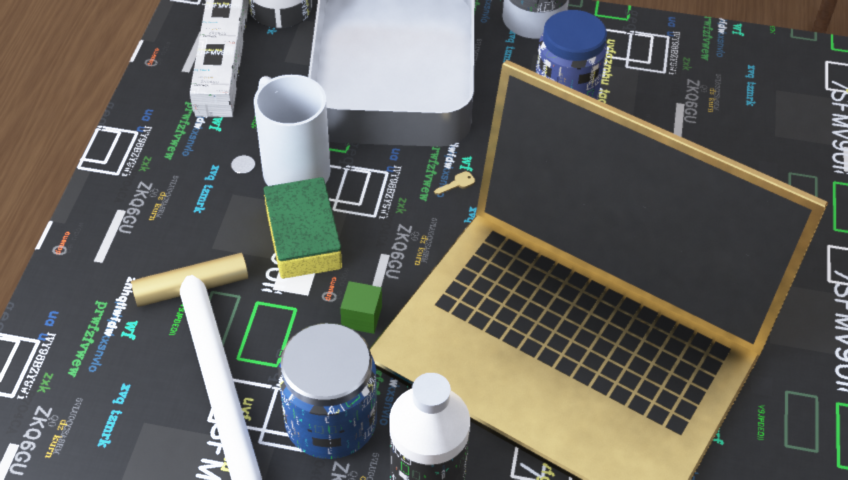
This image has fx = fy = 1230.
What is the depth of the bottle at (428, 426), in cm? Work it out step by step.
Physical span ≈ 6.4 cm
Edge pixels: (390, 426), (469, 426)
Span in the image = 469 - 390 = 79 px
Distance from the camera = focal length × physical span / span in the image = 1230 × 6.4 / 79 = 99.6 cm
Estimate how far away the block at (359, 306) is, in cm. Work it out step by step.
Physical span ≈ 3.8 cm
Edge pixels: (342, 302), (380, 311)
Span in the image = √((380 - 342)² + (311 - 302)²) = 39 px
Distance from the camera = focal length × physical span / span in the image = 1230 × 3.8 / 39 = 119.8 cm
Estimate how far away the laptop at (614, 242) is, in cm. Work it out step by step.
Physical span ≈ 31.1 cm
Edge pixels: (519, 448), (667, 131)
Span in the image = √((667 - 519)² + (448 - 131)²) = 350 px
Distance from the camera = focal length × physical span / span in the image = 1230 × 31.1 / 350 = 109.3 cm
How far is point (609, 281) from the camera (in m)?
1.215
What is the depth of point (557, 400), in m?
1.129
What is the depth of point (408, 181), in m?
1.308
